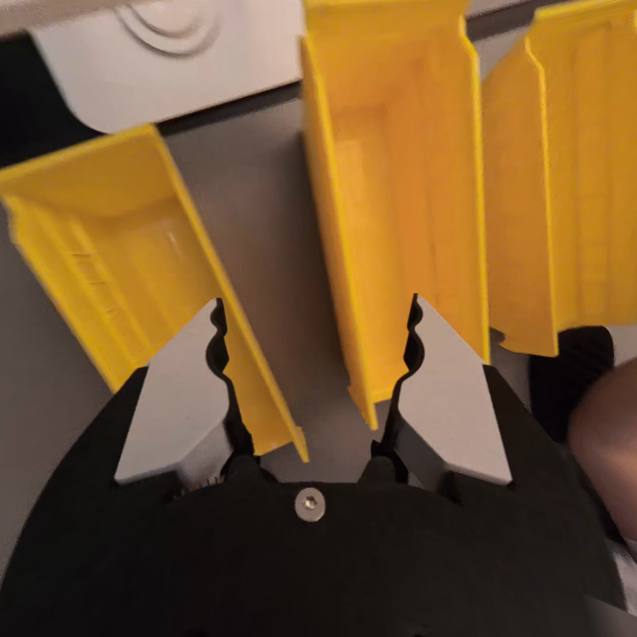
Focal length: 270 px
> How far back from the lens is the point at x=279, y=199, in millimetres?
282 mm.
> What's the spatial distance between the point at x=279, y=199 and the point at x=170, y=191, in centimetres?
10.3 cm.
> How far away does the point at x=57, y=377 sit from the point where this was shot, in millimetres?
279 mm.
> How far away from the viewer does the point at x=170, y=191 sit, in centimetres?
25.3 cm.
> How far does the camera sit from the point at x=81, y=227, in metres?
0.216 m.
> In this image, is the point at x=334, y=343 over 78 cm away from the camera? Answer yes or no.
No.
